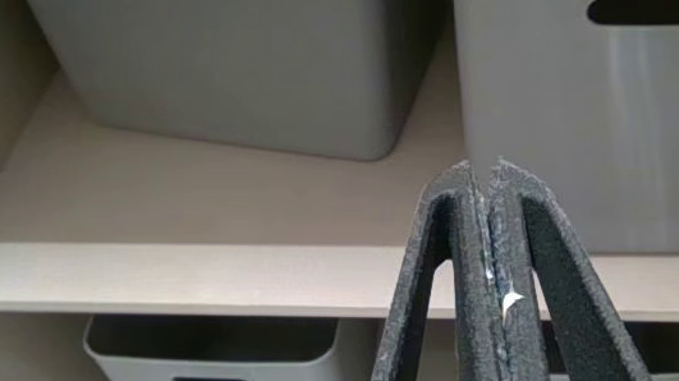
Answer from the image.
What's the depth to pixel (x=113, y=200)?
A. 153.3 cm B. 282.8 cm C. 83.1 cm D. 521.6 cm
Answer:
C
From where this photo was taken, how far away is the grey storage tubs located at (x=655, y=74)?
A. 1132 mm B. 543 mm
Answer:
B
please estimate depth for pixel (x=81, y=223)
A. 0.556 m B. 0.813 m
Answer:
B
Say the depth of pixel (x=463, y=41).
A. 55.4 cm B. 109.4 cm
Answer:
A
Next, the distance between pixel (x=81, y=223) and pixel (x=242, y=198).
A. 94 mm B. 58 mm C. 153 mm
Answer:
C
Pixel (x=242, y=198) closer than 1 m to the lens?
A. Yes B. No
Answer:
A
